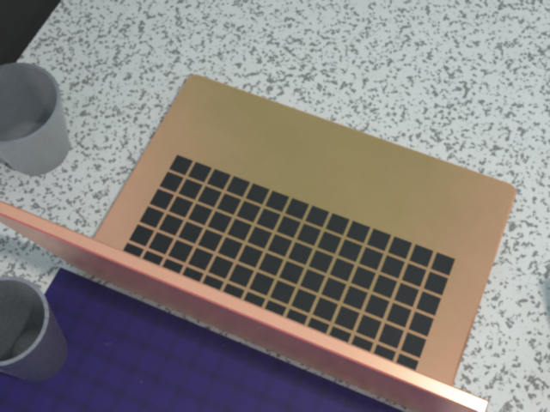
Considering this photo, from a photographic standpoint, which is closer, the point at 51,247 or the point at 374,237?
the point at 51,247

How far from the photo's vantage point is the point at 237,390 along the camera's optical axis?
1.972 ft

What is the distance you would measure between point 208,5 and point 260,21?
5.9cm

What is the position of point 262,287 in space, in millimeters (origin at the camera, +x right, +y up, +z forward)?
(-10, -68, 627)

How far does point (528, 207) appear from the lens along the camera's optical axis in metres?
0.668

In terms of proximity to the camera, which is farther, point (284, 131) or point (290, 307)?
point (284, 131)

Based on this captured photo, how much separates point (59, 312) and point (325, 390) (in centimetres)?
23.2

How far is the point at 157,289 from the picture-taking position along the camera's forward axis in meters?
0.495

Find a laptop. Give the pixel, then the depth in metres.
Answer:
(302, 241), 0.645 metres

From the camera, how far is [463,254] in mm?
637

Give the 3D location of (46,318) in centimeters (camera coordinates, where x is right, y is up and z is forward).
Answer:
(-16.4, -8.1, 54.0)

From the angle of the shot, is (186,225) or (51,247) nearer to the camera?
(51,247)

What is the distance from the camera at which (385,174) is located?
673mm

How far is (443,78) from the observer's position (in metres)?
0.732

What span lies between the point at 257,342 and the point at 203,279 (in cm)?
7.6

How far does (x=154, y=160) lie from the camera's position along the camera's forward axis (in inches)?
26.97

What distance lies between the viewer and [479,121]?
2.328ft

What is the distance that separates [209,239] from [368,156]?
0.163 metres
